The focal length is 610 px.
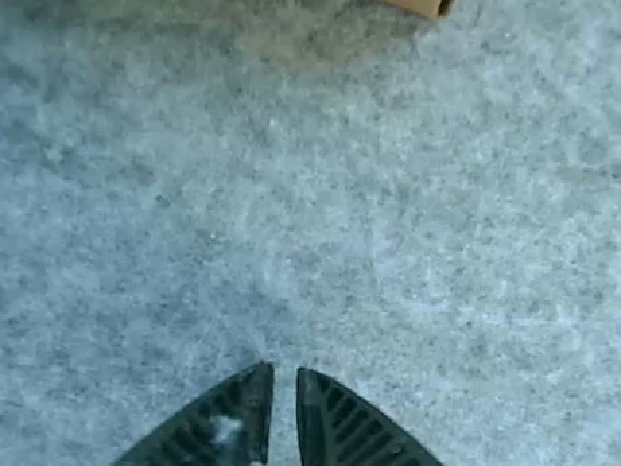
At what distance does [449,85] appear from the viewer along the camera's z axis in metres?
0.145

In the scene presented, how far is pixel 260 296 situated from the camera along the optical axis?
13.4 cm

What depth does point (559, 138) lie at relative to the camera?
0.477 feet

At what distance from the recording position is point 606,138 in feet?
0.480

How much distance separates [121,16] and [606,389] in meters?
0.140

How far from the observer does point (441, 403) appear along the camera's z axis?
0.438 ft

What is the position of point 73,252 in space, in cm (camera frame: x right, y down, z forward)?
(-5.1, 0.4, 13.2)

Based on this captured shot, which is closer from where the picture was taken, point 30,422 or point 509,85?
point 30,422

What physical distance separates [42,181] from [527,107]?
0.112 meters

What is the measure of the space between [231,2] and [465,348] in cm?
9.6

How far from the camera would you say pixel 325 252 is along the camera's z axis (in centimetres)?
13.6

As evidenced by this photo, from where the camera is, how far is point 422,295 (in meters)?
0.137

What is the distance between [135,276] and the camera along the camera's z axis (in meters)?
0.132

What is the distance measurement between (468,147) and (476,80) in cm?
1.7

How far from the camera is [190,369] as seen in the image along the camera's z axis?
0.130m

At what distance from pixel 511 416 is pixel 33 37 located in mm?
136

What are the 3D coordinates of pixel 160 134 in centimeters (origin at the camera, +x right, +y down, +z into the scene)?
(-3.3, -2.2, 13.8)

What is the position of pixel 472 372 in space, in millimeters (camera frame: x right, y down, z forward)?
(37, 32, 135)

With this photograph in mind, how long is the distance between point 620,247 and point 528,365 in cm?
3.6
